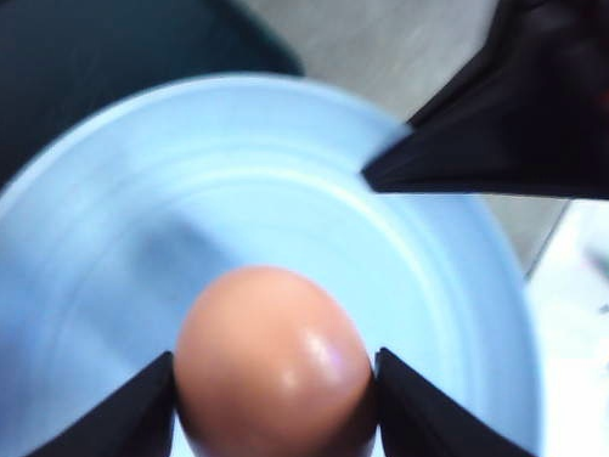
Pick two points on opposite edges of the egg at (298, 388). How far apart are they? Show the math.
Real size ≈ 3.9 cm
Edge pixels: (178, 402), (373, 381)
Size in pixels = sqrt((373 - 178)^2 + (402 - 381)^2) = 196 px
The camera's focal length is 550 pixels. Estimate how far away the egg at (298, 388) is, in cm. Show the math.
Distance from the camera = focal length * real size / size in pixels = 550 * 3.9 / 196 = 10.9 cm
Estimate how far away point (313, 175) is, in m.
0.201
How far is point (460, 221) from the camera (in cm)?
20.4
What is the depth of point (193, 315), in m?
0.115
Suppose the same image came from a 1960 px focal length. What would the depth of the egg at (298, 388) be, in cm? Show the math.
Distance from the camera = focal length * real size / size in pixels = 1960 * 3.9 / 196 = 39.0 cm
